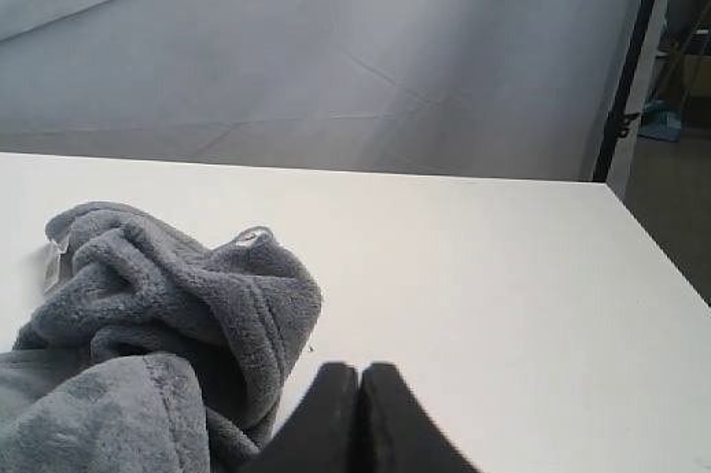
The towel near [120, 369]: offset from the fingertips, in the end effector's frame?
7.8 cm to the left, 4.2 cm down, 10.3 cm forward
